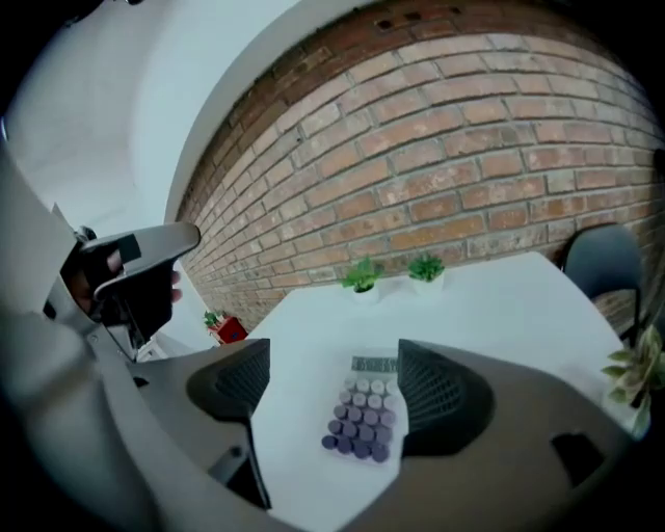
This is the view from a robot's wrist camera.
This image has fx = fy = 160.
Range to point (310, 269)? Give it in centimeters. About 54 centimeters
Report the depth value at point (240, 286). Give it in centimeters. About 83 centimeters
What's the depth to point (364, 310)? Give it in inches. About 14 inches
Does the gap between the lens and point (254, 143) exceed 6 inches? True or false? True
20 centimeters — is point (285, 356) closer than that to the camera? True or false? False
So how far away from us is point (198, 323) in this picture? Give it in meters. About 1.47 meters
